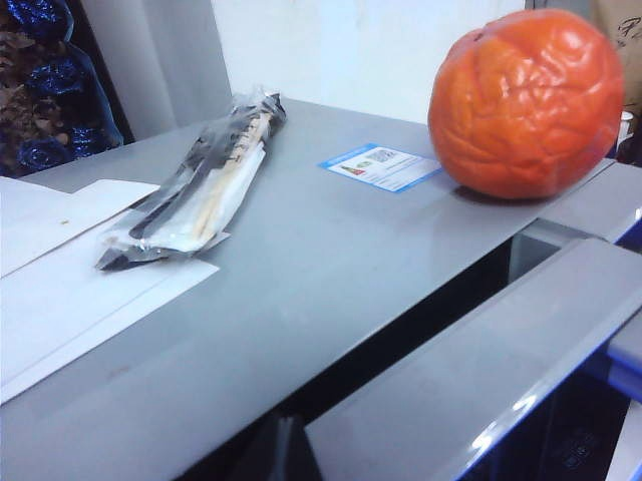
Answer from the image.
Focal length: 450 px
Input: Someone says the blue-and-white sticker at x=380, y=167 is farther from the camera than the orange at x=526, y=100. Are they right?
Output: yes
Input: With a horizontal ruler's zero at the left edge of the photo, which has the smaller reading, the blue-and-white sticker at x=380, y=167 or the plastic-wrapped packet at x=205, y=185?
Output: the plastic-wrapped packet
Input: A scan reads the image's pixels row by row starting from the top. Which does it reach first, the orange at x=526, y=100 or the plastic-wrapped packet at x=205, y=185?
Output: the orange
Input: After a left-right flip of the picture, where would the orange at x=526, y=100 sit relative to the plastic-wrapped packet at x=205, y=185: right or left?
Output: left
Input: Starting above the orange at x=526, y=100, does the gripper need to move right in the image to reach the blue-and-white sticker at x=380, y=167?
Output: no
Input: If this scene were split into depth-ordered layers for compositing, would the layer for the orange at x=526, y=100 sit above the layer for the blue-and-white sticker at x=380, y=167?
Output: yes
